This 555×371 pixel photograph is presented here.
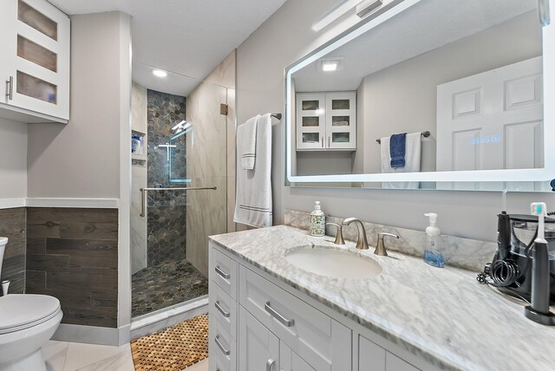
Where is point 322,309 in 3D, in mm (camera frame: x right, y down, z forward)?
(118, 329, 619)

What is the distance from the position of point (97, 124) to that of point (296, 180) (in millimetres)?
1504

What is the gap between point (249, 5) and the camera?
5.41 feet

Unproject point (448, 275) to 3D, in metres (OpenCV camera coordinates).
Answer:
(0.54, 0.28, 0.73)

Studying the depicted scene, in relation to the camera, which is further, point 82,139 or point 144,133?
point 144,133

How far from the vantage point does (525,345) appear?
1.36 ft

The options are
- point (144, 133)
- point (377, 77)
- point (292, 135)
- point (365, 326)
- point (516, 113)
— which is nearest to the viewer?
point (365, 326)

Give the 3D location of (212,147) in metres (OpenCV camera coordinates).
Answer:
(-0.68, -0.39, 2.44)

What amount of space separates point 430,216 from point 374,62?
0.74m

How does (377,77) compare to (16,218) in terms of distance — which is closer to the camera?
(377,77)

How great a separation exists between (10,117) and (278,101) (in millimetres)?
1847

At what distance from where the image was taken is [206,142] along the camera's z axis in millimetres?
2463

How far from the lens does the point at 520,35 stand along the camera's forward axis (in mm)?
709

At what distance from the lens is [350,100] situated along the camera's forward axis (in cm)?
121

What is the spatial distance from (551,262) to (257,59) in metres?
1.99

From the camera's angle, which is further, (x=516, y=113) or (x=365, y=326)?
(x=516, y=113)

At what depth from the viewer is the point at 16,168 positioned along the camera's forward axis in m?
1.71

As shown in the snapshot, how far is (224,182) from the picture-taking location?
234 centimetres

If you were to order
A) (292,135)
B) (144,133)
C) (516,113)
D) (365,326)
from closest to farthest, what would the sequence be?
(365,326) < (516,113) < (292,135) < (144,133)

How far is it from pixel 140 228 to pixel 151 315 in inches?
27.6

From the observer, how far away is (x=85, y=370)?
141cm

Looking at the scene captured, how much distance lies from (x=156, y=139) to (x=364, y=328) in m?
2.34

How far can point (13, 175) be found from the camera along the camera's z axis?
5.54 ft
